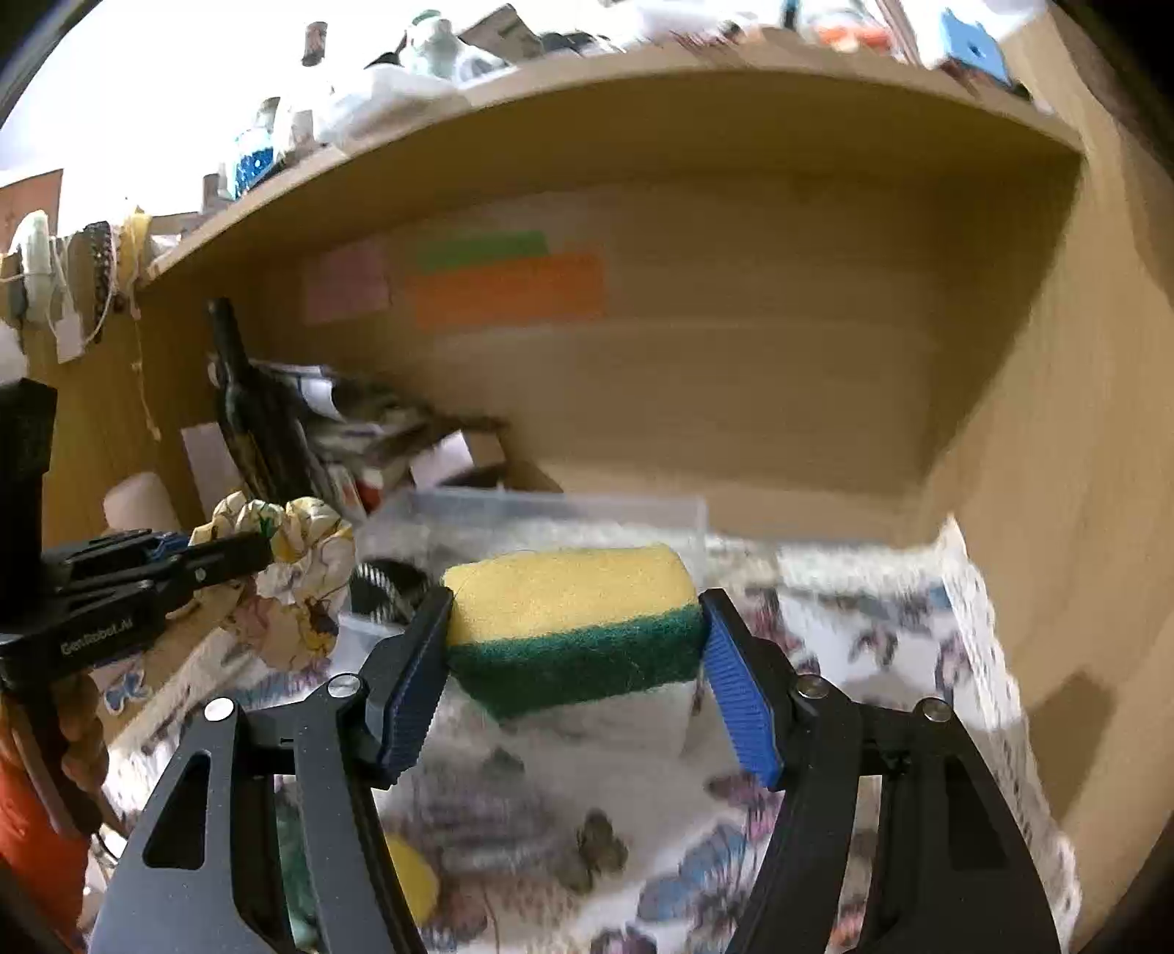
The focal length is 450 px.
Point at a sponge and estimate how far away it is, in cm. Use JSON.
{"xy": [556, 627], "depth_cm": 10.0}
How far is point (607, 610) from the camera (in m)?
0.104
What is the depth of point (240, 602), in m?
0.155
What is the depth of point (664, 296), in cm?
36.4
